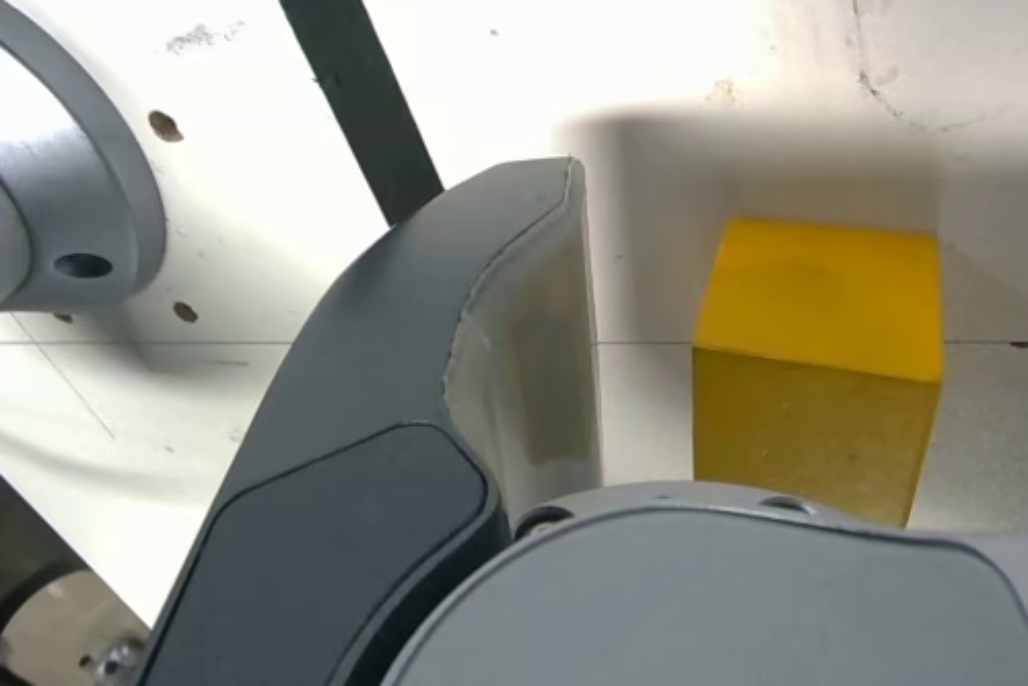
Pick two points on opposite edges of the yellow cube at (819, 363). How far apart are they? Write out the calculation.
Physical size ≈ 3.9 cm
Edge pixels: (694, 343), (940, 384)
Size in the image = √((940 - 694)² + (384 - 343)²) = 249 px
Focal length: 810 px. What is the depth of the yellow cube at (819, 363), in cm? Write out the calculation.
Depth = focal length · physical size / size in the image = 810 · 3.9 / 249 = 12.7 cm
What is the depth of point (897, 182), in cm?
14.9
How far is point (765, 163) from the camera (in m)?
0.16
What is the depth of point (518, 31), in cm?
15.5
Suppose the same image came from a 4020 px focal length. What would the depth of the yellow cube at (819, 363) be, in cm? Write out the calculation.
Depth = focal length · physical size / size in the image = 4020 · 3.9 / 249 = 63.0 cm
